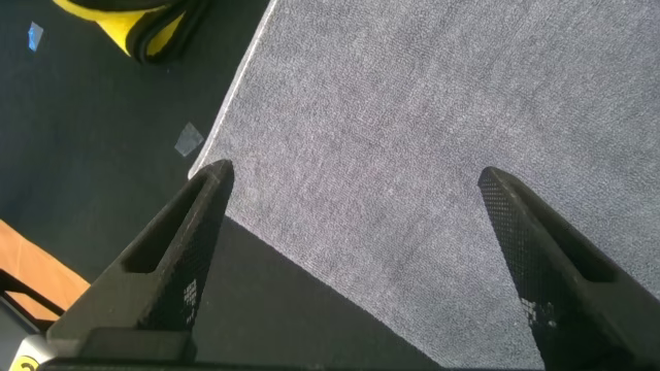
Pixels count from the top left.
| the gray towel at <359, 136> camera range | 9.0 in |
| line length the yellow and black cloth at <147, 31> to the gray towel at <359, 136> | 6.9 in |
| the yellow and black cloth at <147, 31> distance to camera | 9.6 in |
